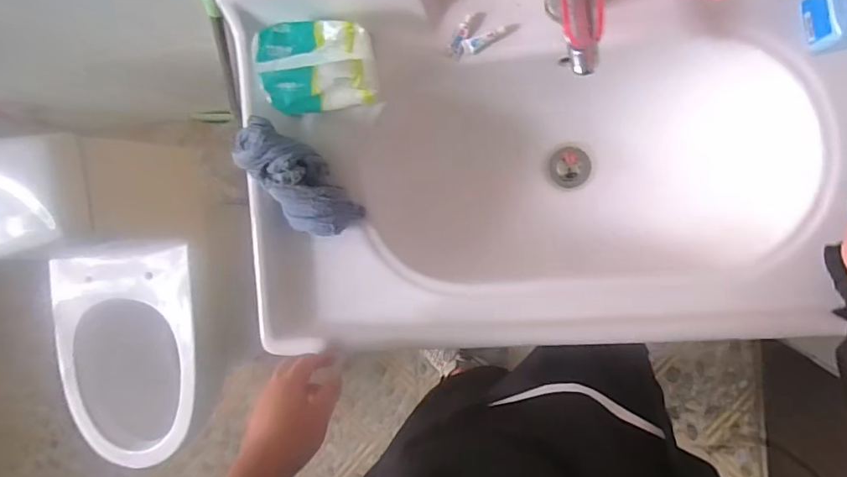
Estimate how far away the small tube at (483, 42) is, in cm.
60.6
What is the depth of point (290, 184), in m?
0.58
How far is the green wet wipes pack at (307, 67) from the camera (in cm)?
59.3
